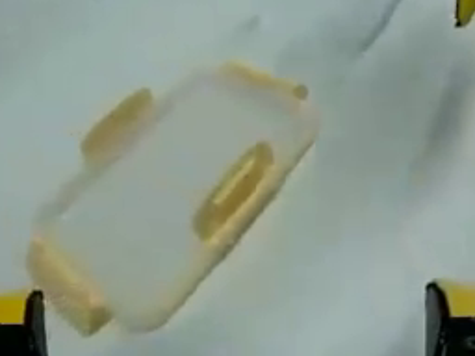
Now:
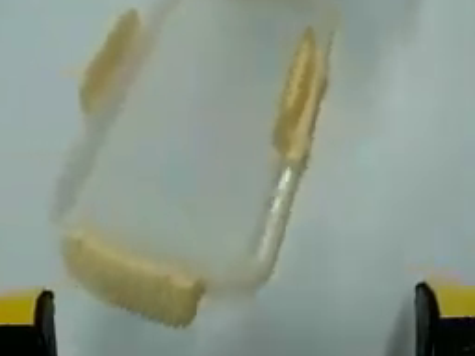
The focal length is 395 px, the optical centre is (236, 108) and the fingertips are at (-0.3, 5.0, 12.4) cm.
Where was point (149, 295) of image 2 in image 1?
[72, 303]
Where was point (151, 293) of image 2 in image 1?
[74, 302]
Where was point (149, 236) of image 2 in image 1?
[91, 264]
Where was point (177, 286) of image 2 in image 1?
[91, 304]
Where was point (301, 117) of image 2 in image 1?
[233, 214]
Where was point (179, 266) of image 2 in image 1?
[98, 290]
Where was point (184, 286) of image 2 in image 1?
[95, 306]
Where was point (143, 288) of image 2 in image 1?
[70, 295]
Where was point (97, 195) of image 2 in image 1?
[69, 221]
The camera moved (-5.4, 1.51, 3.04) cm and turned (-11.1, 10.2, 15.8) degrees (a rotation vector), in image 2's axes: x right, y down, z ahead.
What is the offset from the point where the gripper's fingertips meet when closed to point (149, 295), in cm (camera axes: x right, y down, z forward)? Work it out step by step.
Match in image 1: (72, 303)
Lens distortion: too large to triangulate
Depth ≈ 14.0 cm
Right of the camera ≈ -3.4 cm
Down from the camera ≈ 7.3 cm
Offset = (right, down, depth) - fingertips = (-3.4, 7.3, 14.0) - (-0.3, 5.0, 12.4) = (-3.1, 2.3, 1.6) cm
Would the fingertips close on that exact spot? no
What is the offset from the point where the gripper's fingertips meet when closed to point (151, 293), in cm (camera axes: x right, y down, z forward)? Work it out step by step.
Match in image 1: (74, 302)
Lens distortion: too large to triangulate
Depth ≈ 14.0 cm
Right of the camera ≈ -3.3 cm
Down from the camera ≈ 7.3 cm
Offset = (right, down, depth) - fingertips = (-3.3, 7.3, 14.0) - (-0.3, 5.0, 12.4) = (-3.0, 2.3, 1.6) cm
Would the fingertips close on that exact spot? no
